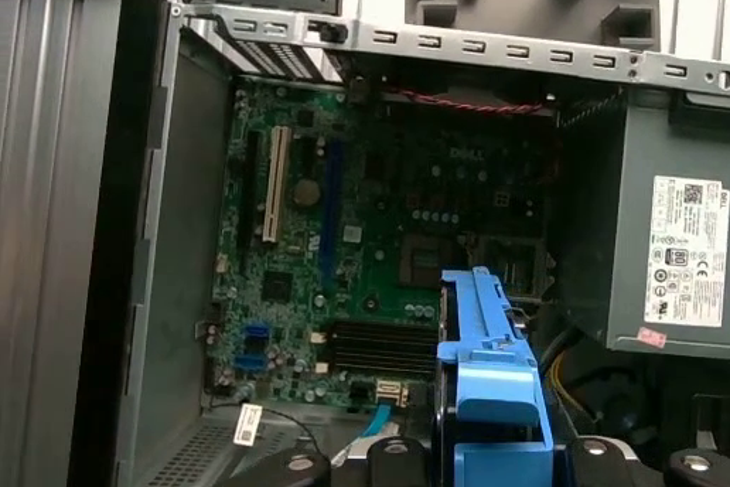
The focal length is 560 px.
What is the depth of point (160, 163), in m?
0.271
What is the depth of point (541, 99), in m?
0.295
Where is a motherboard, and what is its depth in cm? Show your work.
Pixel: (354, 198)
Edge pixels: (219, 235), (546, 272)
Apparent size = √((546 − 219)² + (272 − 235)²) = 329 px
True size ≈ 24.4 cm
Distance from the camera = focal length × true size ÷ apparent size = 560 × 24.4 ÷ 329 = 41.5 cm
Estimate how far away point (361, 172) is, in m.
0.425
